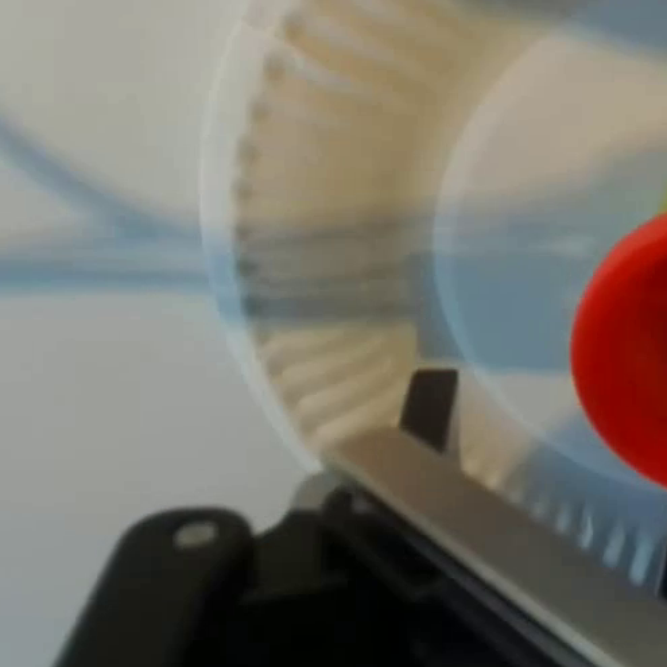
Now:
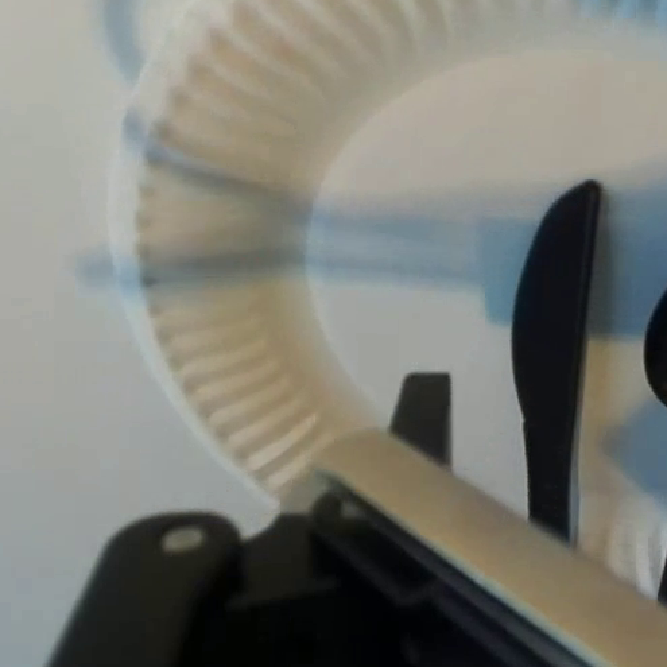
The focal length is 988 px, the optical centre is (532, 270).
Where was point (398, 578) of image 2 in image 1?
on the gripper
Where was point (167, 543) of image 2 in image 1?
on the gripper
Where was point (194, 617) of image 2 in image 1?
on the gripper
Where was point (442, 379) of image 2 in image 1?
on the gripper
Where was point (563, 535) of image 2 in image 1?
out of view
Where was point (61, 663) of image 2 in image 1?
on the gripper
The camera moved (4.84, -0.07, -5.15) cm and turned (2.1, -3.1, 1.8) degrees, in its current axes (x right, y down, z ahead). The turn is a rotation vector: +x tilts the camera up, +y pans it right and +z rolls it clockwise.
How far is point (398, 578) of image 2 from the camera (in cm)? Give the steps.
Same point in image 1: it moves with the camera, so can't triangulate
Estimated depth ~ 9.9 cm
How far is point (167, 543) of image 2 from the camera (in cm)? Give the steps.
Same point in image 1: it moves with the camera, so can't triangulate
Estimated depth ~ 9.9 cm
